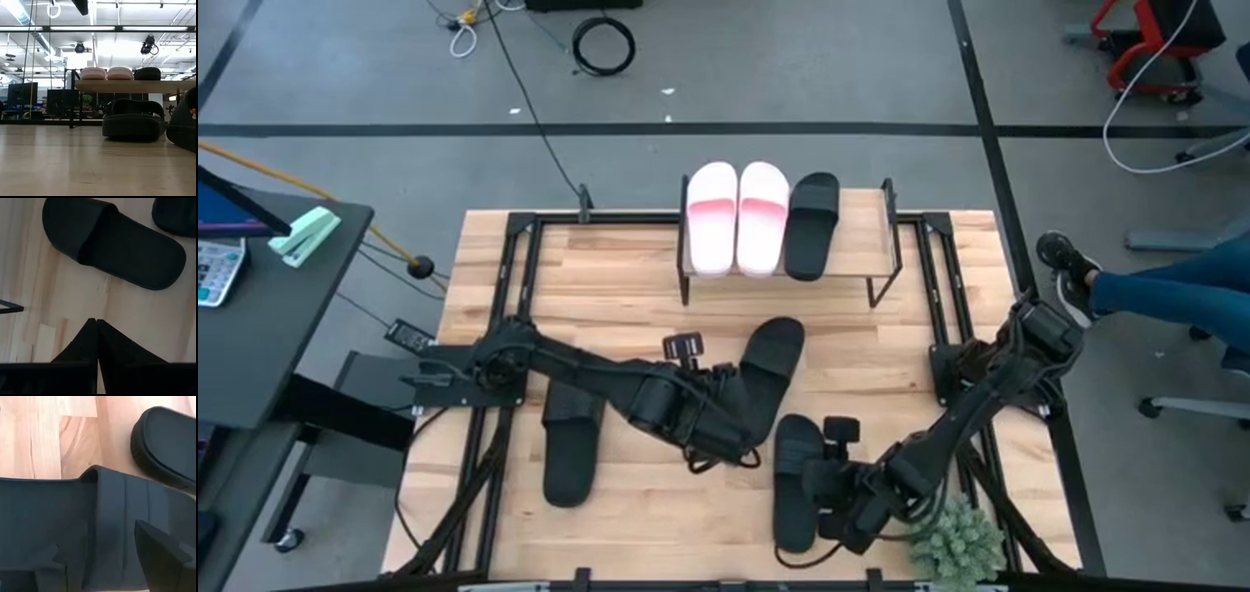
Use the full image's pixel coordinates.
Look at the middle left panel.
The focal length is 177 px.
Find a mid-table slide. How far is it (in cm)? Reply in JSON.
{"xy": [117, 243], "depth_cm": 28.3}
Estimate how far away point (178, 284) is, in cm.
27.4
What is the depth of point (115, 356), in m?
0.065
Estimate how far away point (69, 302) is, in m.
0.352
